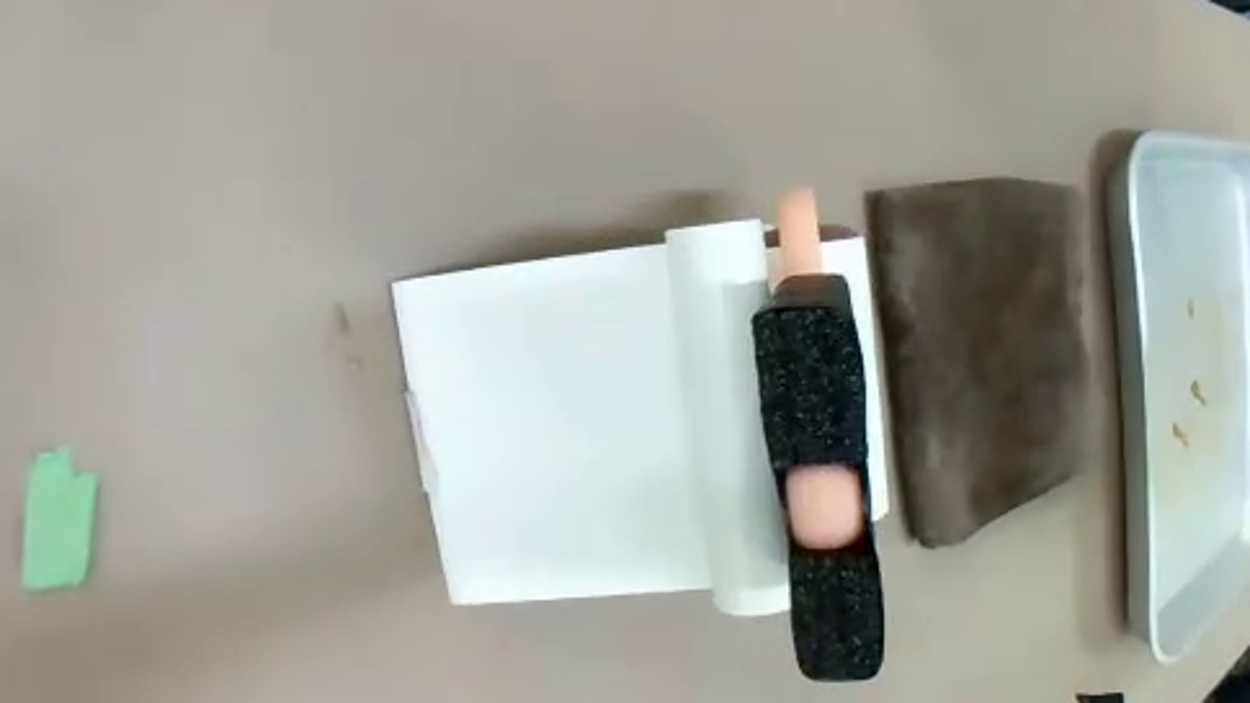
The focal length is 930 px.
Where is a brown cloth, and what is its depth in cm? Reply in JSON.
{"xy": [980, 258], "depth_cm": 43.6}
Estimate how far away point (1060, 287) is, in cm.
48.3
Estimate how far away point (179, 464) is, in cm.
22.9
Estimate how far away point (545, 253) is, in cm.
29.9
